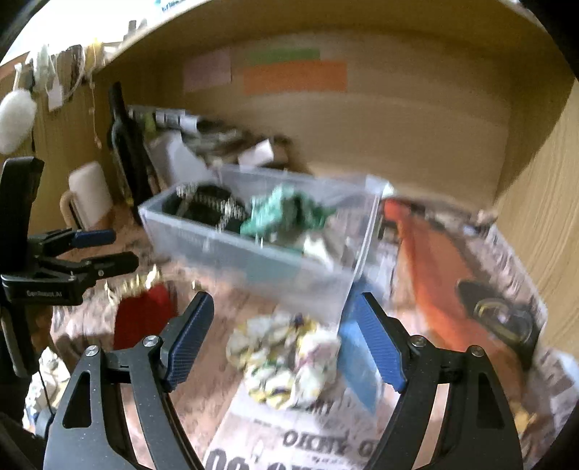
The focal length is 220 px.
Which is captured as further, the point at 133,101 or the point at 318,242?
the point at 133,101

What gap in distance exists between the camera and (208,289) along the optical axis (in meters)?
0.23

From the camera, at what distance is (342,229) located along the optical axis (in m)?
0.32

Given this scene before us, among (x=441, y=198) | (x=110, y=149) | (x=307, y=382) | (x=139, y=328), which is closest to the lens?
(x=307, y=382)

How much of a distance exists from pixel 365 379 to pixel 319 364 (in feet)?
0.14

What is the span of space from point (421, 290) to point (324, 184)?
180 millimetres

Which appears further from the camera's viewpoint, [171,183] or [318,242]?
[171,183]

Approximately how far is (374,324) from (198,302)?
0.269 feet

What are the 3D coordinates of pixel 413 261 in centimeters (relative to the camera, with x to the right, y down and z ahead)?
(16.9, 2.8, 25.6)

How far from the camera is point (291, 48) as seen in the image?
294 mm

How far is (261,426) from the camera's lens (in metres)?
0.12

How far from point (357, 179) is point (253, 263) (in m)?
0.28

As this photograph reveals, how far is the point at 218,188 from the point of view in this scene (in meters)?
0.23

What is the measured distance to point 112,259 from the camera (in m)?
0.14

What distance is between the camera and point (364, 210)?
290mm

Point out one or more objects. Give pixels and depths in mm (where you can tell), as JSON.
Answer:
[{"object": "clear bin", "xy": [253, 253]}, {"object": "white mug", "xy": [91, 195]}, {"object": "pale floral scrunchie", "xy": [286, 362], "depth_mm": 151}, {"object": "newspaper", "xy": [311, 434]}, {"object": "green scrunchie", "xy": [275, 213], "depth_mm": 202}]

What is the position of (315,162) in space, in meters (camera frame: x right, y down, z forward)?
(0.060, -0.151, 0.416)

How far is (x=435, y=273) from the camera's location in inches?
9.20
